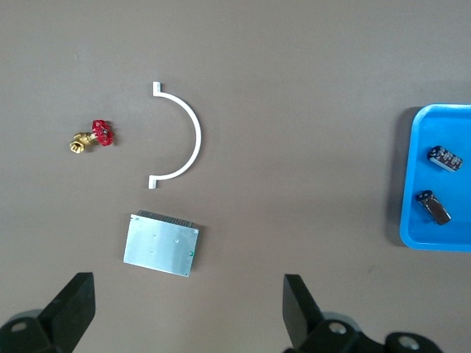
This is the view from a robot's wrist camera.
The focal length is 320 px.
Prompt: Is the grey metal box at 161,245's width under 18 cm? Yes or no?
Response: yes

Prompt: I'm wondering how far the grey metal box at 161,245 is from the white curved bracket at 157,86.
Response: 29.4 cm

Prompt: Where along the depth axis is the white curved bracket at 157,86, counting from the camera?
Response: 58.2 cm

